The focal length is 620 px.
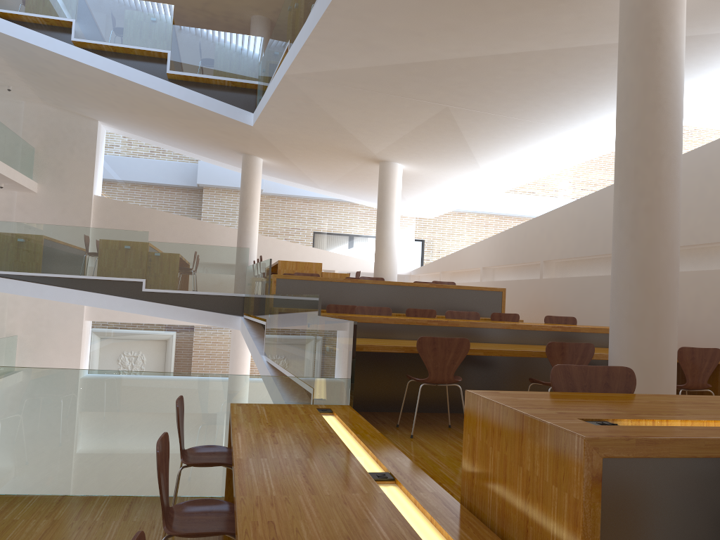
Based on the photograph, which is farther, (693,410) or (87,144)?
(87,144)

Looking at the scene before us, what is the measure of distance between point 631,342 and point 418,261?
1131cm

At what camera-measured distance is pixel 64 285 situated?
9.98 metres

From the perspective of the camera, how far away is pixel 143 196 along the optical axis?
14.5 meters

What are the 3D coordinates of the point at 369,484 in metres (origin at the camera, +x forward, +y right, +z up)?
(2.30, 0.04, -0.79)

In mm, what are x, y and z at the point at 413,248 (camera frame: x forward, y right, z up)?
(15885, 1370, 546)

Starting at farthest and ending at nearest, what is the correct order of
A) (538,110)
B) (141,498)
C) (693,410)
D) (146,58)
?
(146,58), (538,110), (141,498), (693,410)

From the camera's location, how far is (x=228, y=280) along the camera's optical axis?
10.3 m

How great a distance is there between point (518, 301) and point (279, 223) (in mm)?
7182

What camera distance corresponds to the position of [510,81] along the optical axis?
22.0ft

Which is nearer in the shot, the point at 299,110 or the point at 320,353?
the point at 320,353

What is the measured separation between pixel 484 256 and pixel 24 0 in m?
8.62

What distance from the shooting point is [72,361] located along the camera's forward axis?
13.7m

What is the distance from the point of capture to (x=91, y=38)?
9.98m

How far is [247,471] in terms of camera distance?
240 centimetres

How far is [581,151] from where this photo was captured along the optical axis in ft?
27.9

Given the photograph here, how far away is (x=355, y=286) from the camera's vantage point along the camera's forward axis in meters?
8.11

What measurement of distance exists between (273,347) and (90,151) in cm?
921

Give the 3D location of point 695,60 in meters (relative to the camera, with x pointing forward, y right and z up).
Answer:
(5.72, 3.08, 1.92)

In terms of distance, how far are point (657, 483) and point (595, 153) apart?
24.1 feet

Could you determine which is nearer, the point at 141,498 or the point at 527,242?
the point at 141,498

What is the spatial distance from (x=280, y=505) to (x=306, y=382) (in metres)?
2.02

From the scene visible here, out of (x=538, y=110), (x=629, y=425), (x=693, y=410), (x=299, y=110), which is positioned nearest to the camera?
(x=629, y=425)
